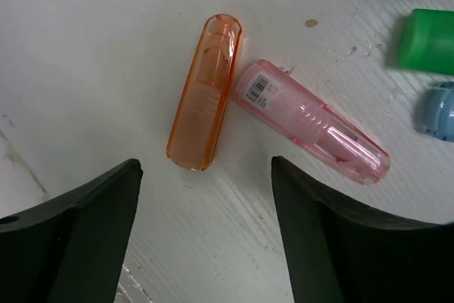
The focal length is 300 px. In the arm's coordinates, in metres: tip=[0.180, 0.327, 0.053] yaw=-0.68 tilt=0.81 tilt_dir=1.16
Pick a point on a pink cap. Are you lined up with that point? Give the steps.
Pink cap: pixel (267, 91)
Where the gripper would land, going straight down: (216, 156)
Offset right in the image ~ 0.029 m
Offset up in the image ~ 0.036 m
Image right, in the arm's axes = (cos(yaw), sin(yaw)) = (cos(-0.68), sin(-0.68)) = (0.778, -0.629)
Image up, in the arm's axes = (-sin(yaw), cos(yaw)) = (0.629, 0.778)
Move = offset right * image right + offset up * image up = 0.029 * (0.778, -0.629) + 0.036 * (0.629, 0.778) = (0.045, 0.010) m
Target = tip + move = (0.180, 0.327) + (0.045, 0.010) = (0.225, 0.337) m
Length of the move = sqrt(0.045**2 + 0.010**2) = 0.046 m
Lined up (within 0.02 m)? 0.046 >= 0.02, so no
